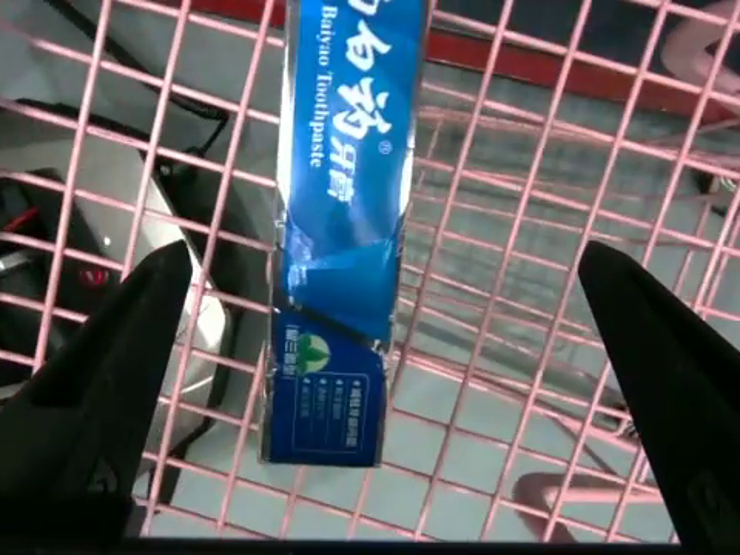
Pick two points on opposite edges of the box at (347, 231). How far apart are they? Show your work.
Physical size ≈ 3.3 cm
Edge pixels: (277, 227), (399, 234)
Apparent size = sqrt((399 - 277)^2 + (234 - 227)^2) = 122 px
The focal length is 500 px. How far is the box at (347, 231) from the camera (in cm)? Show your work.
Depth = focal length * physical size / apparent size = 500 * 3.3 / 122 = 13.5 cm
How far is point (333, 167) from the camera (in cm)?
13.3
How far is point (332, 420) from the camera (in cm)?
14.2
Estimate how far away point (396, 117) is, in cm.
13.2
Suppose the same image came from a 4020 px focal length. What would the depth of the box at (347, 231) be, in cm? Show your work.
Depth = focal length * physical size / apparent size = 4020 * 3.3 / 122 = 108.7 cm
